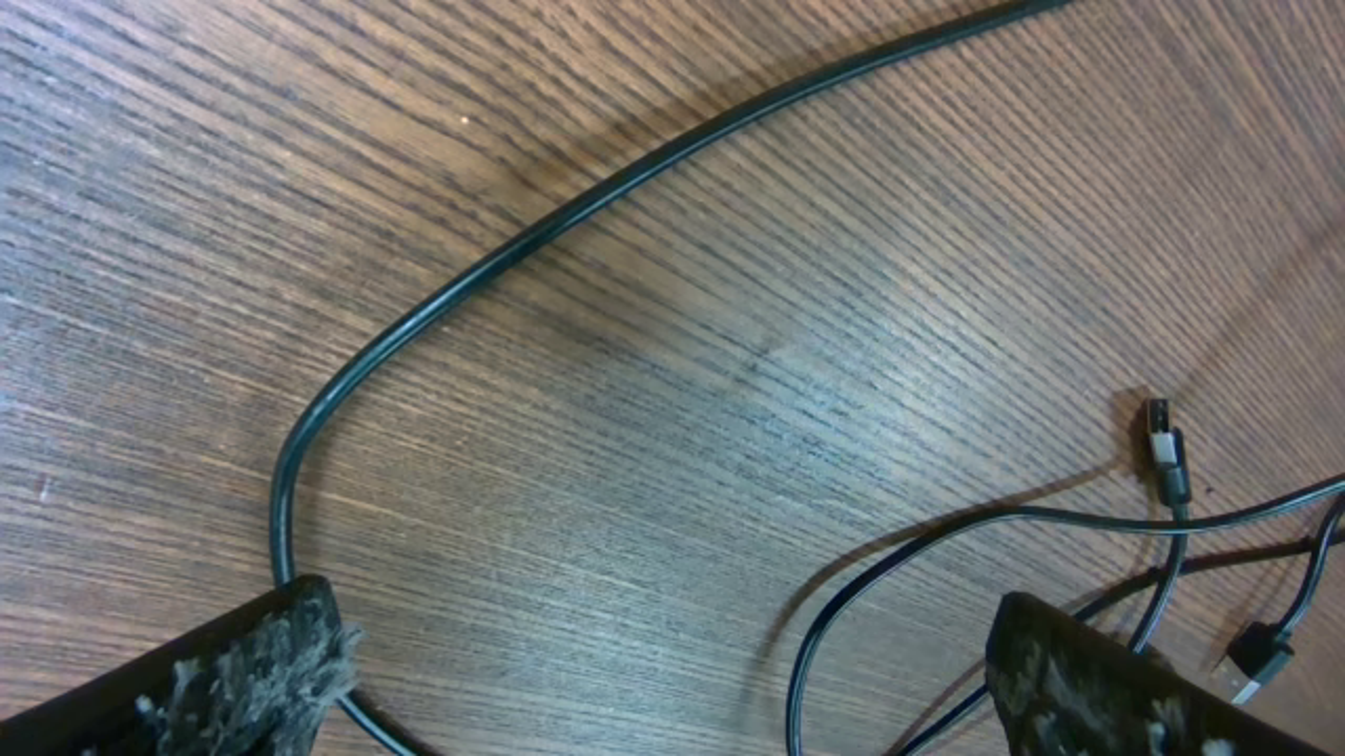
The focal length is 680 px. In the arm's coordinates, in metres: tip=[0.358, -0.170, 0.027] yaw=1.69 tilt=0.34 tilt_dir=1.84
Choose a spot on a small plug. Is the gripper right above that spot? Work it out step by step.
Small plug: at (1257, 654)
Where the gripper would land: (600, 478)
Offset right in the image: about 0.237 m
Offset up in the image: about -0.117 m
Image right, in the arm's axes = (cos(yaw), sin(yaw)) = (cos(1.69), sin(1.69)) = (-0.119, 0.993)
Image up, in the arm's axes = (-sin(yaw), cos(yaw)) = (-0.993, -0.119)
Move = offset right * image right + offset up * image up = 0.237 * (-0.119, 0.993) + (-0.117) * (-0.993, -0.119) = (0.088, 0.249) m
Goal = tip + move = (0.358, -0.170) + (0.088, 0.249) = (0.446, 0.079) m
Distance to move = sqrt(0.088^2 + 0.249^2) = 0.264 m
Lined up (within 0.02 m)? 0.264 >= 0.02, so no
